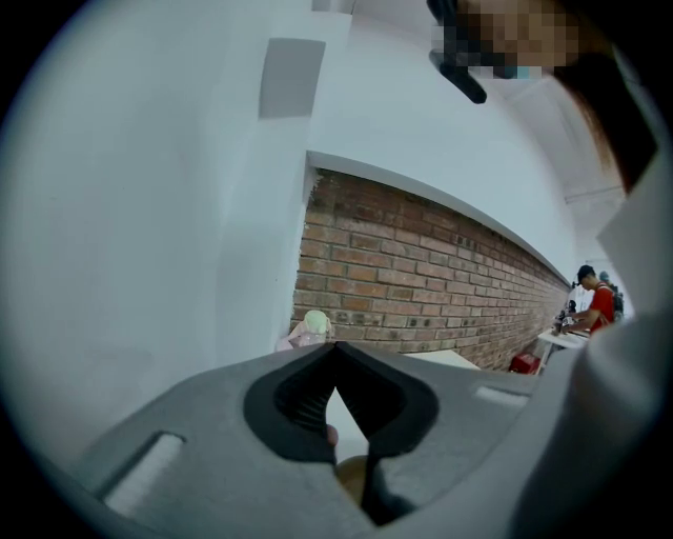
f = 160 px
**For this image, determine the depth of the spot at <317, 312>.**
From where the picture was taken, the spot at <317, 312> is about 18.8 in away.

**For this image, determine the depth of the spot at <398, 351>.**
From where the picture was taken, the spot at <398, 351> is about 24.4 in away.

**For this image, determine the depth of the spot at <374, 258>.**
From where the picture was taken, the spot at <374, 258> is about 23.3 in away.

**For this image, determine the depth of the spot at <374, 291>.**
From where the picture was taken, the spot at <374, 291> is about 23.4 in away.

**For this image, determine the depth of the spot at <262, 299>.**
From where the picture was taken, the spot at <262, 299> is about 13.4 in away.

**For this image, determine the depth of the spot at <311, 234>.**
From where the picture was taken, the spot at <311, 234> is about 21.8 in away.

